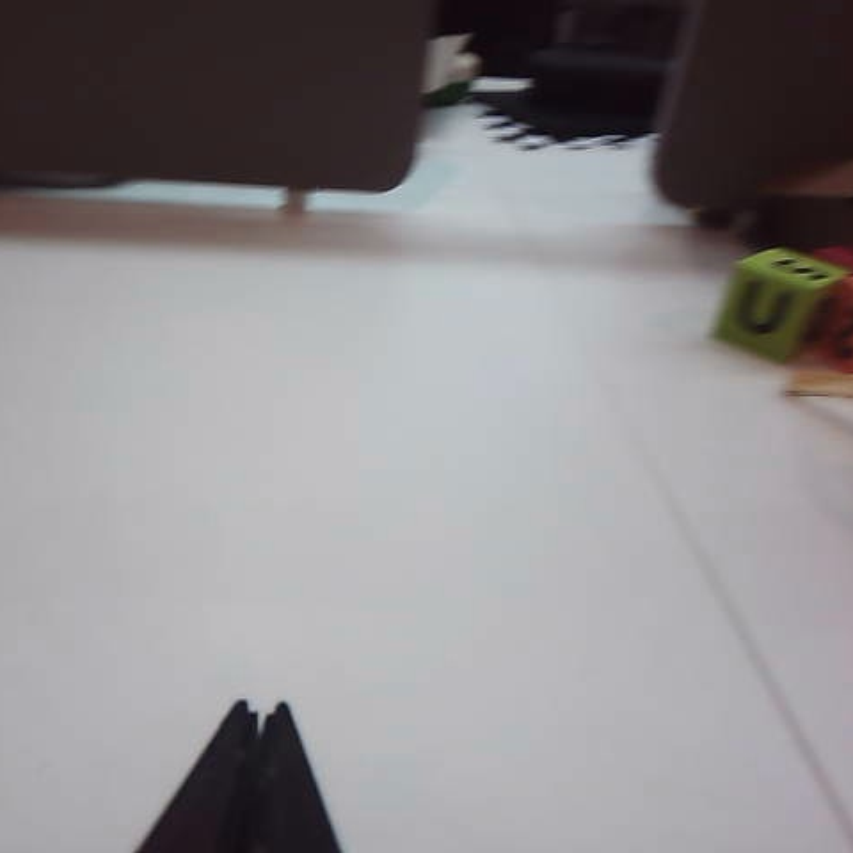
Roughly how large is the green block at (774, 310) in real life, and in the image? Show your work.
Physical size ≈ 7.0 cm
Opposite edges: (759, 352), (797, 252)
Size in the image = √((797 - 759)² + (352 - 252)²) = 107 px
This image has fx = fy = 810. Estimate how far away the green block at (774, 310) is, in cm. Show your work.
Depth = focal length · physical size / size in the image = 810 · 7.0 / 107 = 53.0 cm
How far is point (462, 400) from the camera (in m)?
0.46
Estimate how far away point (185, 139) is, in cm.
67.6
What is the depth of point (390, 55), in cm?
63.8
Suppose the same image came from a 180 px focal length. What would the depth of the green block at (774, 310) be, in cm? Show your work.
Depth = focal length · physical size / size in the image = 180 · 7.0 / 107 = 11.8 cm
